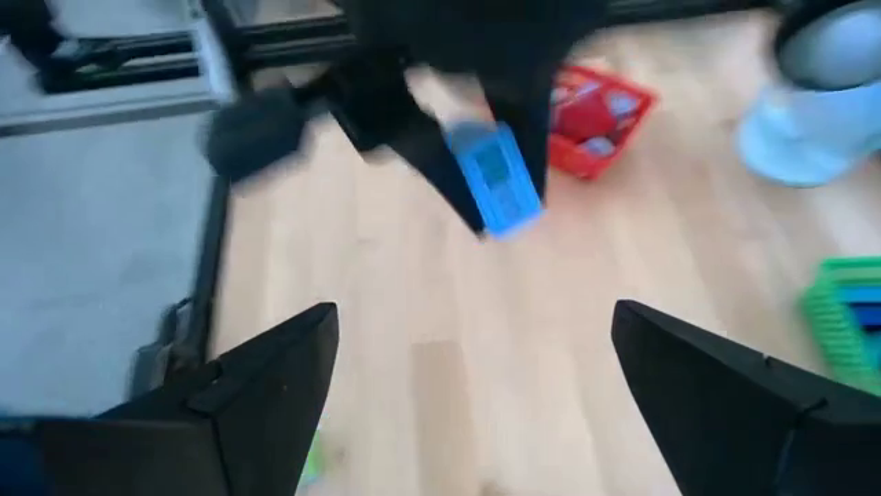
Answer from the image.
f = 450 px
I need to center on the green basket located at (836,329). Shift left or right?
Right
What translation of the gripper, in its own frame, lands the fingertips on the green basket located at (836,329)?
Right: 12.2 inches; down: 5.3 inches; forward: 8.5 inches
